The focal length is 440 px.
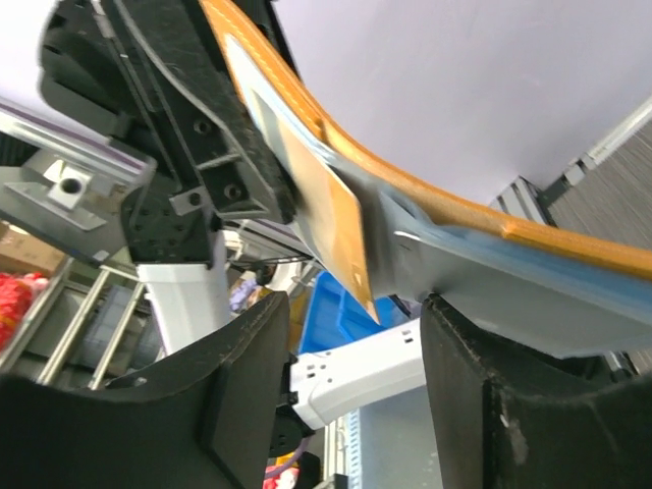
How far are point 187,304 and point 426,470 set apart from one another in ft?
1.421

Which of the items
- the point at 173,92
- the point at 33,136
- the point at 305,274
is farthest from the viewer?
the point at 305,274

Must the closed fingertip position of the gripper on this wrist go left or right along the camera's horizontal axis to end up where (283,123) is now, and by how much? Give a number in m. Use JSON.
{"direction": "left", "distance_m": 0.020}

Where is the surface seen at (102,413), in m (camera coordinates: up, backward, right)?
(-0.017, -0.046, -0.023)

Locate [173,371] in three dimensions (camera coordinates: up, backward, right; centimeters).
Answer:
(-2.3, -8.2, -2.8)

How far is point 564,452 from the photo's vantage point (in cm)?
4.8

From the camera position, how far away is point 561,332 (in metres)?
0.120

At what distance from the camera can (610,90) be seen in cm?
56.8

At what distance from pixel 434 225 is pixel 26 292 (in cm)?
421.2

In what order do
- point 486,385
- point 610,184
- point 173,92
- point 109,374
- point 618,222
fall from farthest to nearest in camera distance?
point 109,374 > point 610,184 > point 618,222 > point 173,92 > point 486,385

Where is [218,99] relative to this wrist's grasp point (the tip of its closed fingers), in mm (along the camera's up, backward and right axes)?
(70, -7, -46)

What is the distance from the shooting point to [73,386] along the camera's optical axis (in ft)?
11.880

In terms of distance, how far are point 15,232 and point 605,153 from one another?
14.243 feet

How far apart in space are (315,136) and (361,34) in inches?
19.29

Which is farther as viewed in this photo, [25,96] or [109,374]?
[109,374]

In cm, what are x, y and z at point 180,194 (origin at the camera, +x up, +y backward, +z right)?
(2.3, -20.7, -6.6)

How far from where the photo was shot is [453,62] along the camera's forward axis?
1.830 feet

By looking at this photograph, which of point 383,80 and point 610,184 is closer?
point 610,184

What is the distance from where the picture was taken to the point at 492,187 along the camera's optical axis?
2.250 feet

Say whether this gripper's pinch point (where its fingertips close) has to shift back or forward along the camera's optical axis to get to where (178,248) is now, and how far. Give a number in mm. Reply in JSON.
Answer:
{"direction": "forward", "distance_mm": 164}

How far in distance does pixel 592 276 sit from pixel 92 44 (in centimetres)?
26.7

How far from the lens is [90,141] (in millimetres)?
646

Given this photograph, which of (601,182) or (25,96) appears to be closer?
(601,182)

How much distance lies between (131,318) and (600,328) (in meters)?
4.351

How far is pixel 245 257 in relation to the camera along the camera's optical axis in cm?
77.1

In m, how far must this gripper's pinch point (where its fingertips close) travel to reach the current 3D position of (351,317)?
0.633

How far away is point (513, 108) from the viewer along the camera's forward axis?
594 millimetres
